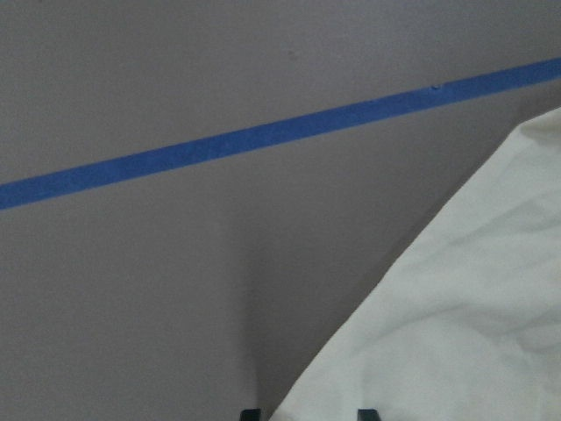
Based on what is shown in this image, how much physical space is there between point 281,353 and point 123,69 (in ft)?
0.447

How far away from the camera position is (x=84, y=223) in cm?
16.4

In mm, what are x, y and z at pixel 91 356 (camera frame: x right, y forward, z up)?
(-74, 159, -56)

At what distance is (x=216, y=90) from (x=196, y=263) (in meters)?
0.075

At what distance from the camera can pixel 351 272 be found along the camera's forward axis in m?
0.173

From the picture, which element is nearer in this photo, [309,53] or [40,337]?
[40,337]

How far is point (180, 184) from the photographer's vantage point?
0.170 metres

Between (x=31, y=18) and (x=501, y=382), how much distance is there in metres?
0.251

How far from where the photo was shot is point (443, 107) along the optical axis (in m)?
0.187

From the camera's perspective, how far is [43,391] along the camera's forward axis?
0.155 m

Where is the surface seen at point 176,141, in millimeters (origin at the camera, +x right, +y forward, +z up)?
(-44, 172, 30)

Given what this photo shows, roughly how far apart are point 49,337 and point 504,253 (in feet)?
0.626

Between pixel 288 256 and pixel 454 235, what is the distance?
7.3 cm

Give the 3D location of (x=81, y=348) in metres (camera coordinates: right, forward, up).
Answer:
(-0.078, 0.159, -0.053)

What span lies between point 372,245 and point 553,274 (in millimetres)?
81

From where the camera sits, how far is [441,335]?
170 mm

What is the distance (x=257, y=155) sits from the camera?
0.574ft

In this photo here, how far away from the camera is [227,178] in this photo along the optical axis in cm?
17.2

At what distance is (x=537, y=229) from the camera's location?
180 mm

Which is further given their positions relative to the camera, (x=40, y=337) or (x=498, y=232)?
(x=498, y=232)
